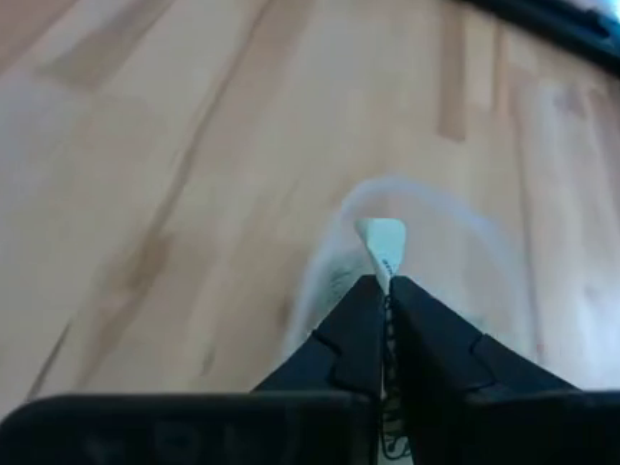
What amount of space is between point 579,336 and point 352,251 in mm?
145

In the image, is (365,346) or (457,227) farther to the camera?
(457,227)

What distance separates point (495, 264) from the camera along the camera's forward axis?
0.889 ft

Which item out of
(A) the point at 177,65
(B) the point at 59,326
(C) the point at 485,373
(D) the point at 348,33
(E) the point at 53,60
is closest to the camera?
(C) the point at 485,373

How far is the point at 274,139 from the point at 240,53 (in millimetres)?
73

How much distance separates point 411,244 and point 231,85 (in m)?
0.143

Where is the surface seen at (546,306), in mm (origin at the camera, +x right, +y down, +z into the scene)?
(140, 44, 266)

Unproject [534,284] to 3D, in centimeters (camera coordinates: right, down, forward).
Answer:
(13.6, 3.2, 27.2)

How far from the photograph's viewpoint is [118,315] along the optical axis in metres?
0.198

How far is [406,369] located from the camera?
0.282ft

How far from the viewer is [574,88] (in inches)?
16.33

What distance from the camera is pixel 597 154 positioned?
36.9cm

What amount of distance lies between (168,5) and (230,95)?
0.084 metres

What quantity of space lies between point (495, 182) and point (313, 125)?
0.131 metres

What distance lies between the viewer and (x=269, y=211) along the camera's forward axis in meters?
0.245

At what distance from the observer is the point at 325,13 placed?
356 mm

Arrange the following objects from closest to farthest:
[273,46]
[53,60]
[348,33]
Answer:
1. [53,60]
2. [273,46]
3. [348,33]

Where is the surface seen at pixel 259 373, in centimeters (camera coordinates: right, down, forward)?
(-2.1, 5.9, 20.1)

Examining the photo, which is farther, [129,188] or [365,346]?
[129,188]

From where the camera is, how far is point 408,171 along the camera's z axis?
29.1cm

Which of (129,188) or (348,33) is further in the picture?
(348,33)

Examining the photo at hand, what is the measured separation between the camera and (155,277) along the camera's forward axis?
210 millimetres

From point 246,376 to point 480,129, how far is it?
0.811 feet
